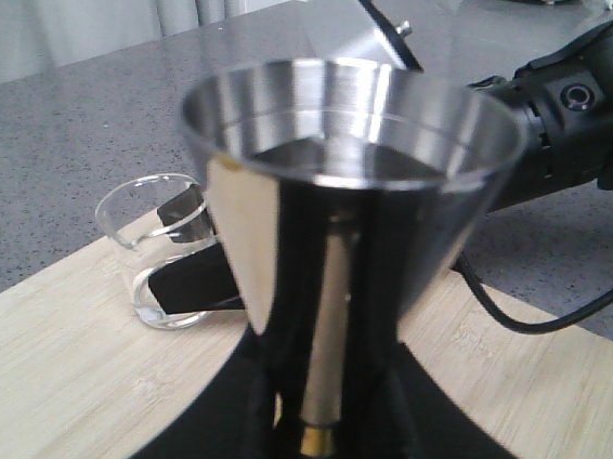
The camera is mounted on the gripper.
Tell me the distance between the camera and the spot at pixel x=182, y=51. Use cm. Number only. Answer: 63.4
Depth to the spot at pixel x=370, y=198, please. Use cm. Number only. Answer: 5.7
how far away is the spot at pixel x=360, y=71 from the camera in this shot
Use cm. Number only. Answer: 9.9
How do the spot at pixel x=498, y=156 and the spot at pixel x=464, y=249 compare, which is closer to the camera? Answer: spot at pixel x=498, y=156
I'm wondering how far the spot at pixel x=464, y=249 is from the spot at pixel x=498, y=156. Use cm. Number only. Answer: 26.2
